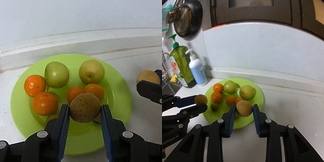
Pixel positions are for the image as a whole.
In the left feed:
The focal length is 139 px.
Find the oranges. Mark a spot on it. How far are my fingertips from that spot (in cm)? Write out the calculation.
Where the fingertips would meet: pixel (84, 109), depth ≈ 13.1 cm
Oranges: pixel (44, 103), depth ≈ 20.6 cm
Forward = object depth − fingertip depth = 20.6 − 13.1 = 7.5 cm
Right of the fingertips ≈ -6.1 cm
Down from the fingertips ≈ 1.2 cm
Distance = √(forward² + right² + down²) = √(7.5² + (-6.1)² + 1.2²) = 9.7 cm
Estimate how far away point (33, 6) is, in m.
0.238
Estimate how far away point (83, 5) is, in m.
0.273
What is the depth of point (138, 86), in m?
0.141
